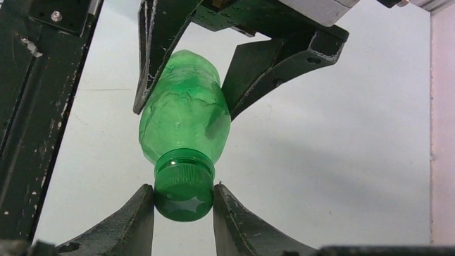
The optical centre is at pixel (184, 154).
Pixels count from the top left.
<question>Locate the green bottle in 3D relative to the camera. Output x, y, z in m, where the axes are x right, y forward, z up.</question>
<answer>[0.000, 0.173, 0.019]</answer>
